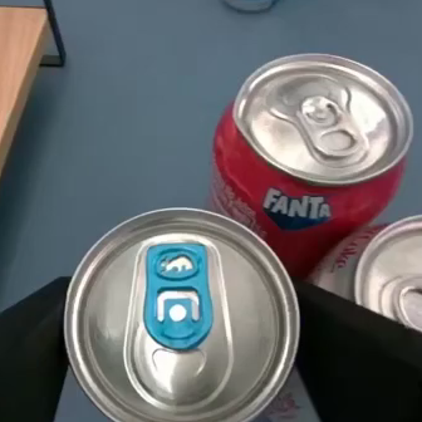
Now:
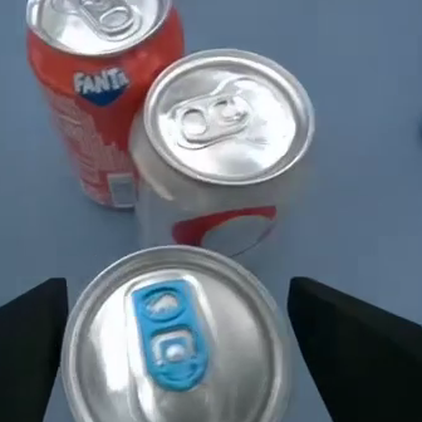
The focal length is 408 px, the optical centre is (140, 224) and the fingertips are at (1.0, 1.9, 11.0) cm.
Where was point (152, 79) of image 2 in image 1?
[361, 221]
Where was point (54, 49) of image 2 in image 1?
[254, 153]
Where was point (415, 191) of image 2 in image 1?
out of view
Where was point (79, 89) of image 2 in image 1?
[268, 206]
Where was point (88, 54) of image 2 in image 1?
[293, 173]
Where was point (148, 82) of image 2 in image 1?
[353, 221]
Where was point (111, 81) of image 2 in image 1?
[310, 209]
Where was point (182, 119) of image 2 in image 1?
[403, 297]
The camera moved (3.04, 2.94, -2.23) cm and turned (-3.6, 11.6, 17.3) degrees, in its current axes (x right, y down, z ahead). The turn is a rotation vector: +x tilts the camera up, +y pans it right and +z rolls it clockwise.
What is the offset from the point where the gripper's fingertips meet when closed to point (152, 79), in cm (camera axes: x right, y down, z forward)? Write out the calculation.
Match in image 1: (361, 221)
Lens distortion: small
Without the rotation = (361, 221) rotated by (3.6, -11.6, -17.3) degrees = (252, 148)
Parallax in x = 252 - 152 = 100 px
Pixels from centre = 252 - 140 = 112 px
Depth = (focal length * move right - pixels from centre * move ahead) / parallax = (408 * 3.04 - 112 * (-2.23)) / 100 = (1240.32 - (-249.76)) / 100 = 1490.08 / 100 = 14.9 cm
Right of the camera = (x - centre x) * depth / focal length = (152 - 140) * 14.9 / 408 = 0.4 cm
Down from the camera = (y - centre y) * depth / focal length = (79 - 224) * 14.9 / 408 = -5.3 cm
Offset = (right, down, depth) - fingertips = (0.4, -5.3, 14.9) - (1.0, 1.9, 11.0) = (-0.6, -7.2, 3.9) cm
Would closing now pinch that exact spot? no
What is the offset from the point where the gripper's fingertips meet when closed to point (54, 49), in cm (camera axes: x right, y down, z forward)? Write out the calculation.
Match in image 1: (254, 153)
Lens distortion: small
Without the rotation = (254, 153) rotated by (3.6, -11.6, -17.3) degrees = (141, 111)
Parallax in x = 141 - 54 = 87 px
Pixels from centre = 141 - 140 = 1 px
Depth = (focal length * move right - pixels from centre * move ahead) / parallax = (408 * 3.04 - 1 * (-2.23)) / 87 = (1240.32 - (-2.23)) / 87 = 1242.55 / 87 = 14.3 cm
Right of the camera = (x - centre x) * depth / focal length = (54 - 140) * 14.3 / 408 = -3.0 cm
Down from the camera = (y - centre y) * depth / focal length = (49 - 224) * 14.3 / 408 = -6.1 cm
Offset = (right, down, depth) - fingertips = (-3.0, -6.1, 14.3) - (1.0, 1.9, 11.0) = (-4.0, -8.0, 3.3) cm
Would closing now pinch that exact spot? no
